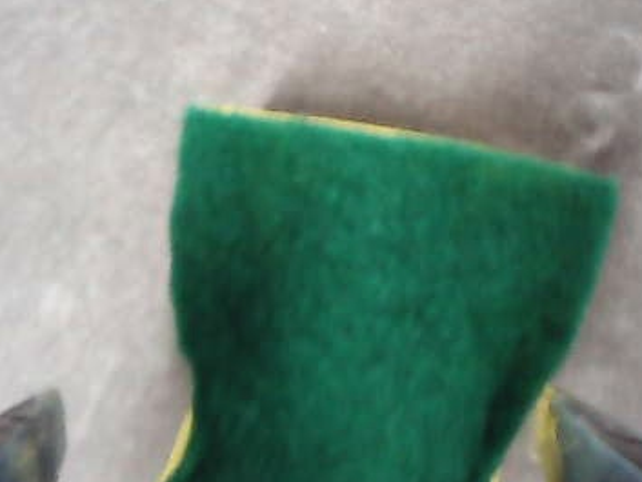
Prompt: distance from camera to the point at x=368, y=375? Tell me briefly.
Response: In camera coordinates, the point at x=368, y=375 has a depth of 125 millimetres.

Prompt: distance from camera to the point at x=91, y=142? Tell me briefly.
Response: In camera coordinates, the point at x=91, y=142 has a depth of 164 millimetres.

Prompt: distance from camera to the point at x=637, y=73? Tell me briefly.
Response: In camera coordinates, the point at x=637, y=73 has a depth of 156 millimetres.

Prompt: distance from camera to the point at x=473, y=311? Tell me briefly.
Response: In camera coordinates, the point at x=473, y=311 has a depth of 125 millimetres.

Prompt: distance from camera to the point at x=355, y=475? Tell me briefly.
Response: In camera coordinates, the point at x=355, y=475 has a depth of 125 millimetres.

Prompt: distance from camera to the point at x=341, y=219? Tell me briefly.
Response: In camera coordinates, the point at x=341, y=219 has a depth of 122 millimetres.

